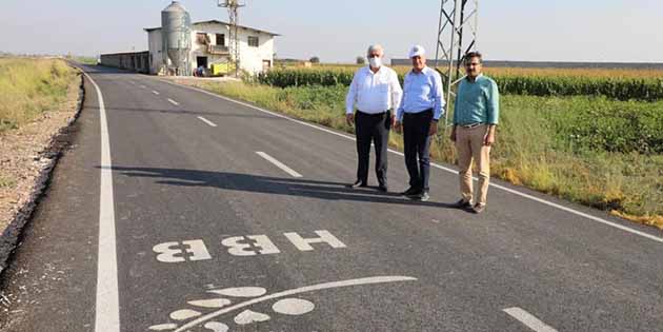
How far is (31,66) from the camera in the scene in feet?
134

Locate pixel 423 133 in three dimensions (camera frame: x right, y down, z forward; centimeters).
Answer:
(118, -42, 655)

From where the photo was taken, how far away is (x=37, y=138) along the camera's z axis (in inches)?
427

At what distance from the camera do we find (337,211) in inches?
232

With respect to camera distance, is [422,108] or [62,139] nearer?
[422,108]

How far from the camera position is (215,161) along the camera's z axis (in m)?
8.55

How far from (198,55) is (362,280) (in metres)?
57.9

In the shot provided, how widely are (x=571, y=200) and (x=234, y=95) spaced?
19741 mm

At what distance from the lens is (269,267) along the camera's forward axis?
415cm

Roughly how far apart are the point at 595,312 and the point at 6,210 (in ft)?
19.1

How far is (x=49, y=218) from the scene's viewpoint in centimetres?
529

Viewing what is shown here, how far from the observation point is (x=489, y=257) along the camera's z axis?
449 cm

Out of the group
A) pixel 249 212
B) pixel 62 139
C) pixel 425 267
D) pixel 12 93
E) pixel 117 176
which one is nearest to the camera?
pixel 425 267

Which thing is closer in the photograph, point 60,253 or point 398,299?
point 398,299

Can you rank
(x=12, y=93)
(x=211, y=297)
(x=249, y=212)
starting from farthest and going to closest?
(x=12, y=93) → (x=249, y=212) → (x=211, y=297)

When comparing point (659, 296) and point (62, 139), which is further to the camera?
point (62, 139)

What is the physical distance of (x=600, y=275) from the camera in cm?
416

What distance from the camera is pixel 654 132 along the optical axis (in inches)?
540

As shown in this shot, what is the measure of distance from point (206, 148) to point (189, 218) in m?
4.62

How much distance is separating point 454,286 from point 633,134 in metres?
12.3

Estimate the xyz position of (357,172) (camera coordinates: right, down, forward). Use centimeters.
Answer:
(39, 10, 771)

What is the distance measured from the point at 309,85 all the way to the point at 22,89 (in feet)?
63.7

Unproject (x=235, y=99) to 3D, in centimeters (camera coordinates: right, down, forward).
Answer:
(-425, -293, 2259)
